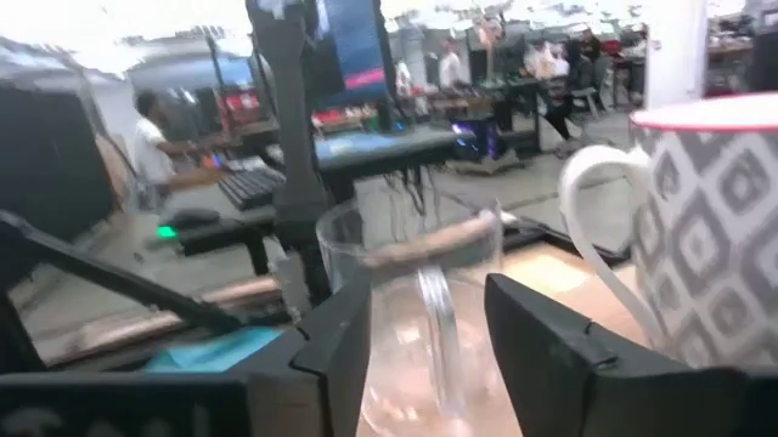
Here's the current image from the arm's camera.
Ignoring sideways offset, the blue cloth at pixel 209,357 is ahead of the fingertips along the approach axis by 275 mm.
Your fingertips get to the mug if you move the hand 87 mm to the right, 29 mm up and 28 mm forward.
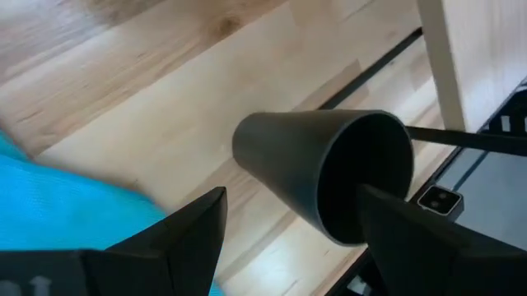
Ignoring sideways offset, the tall dark matte cylindrical cup is ahead of the fingertips along the approach axis by 27 mm.
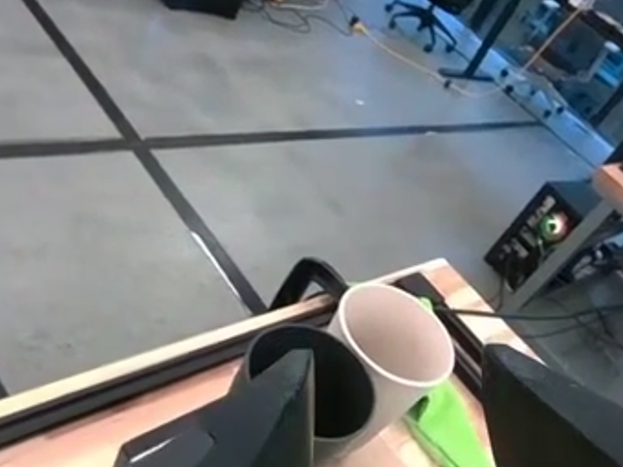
Ignoring sideways offset, the tall dark matte cylindrical cup at pixel 341,389 is ahead of the fingertips along the approach axis by 207 mm.
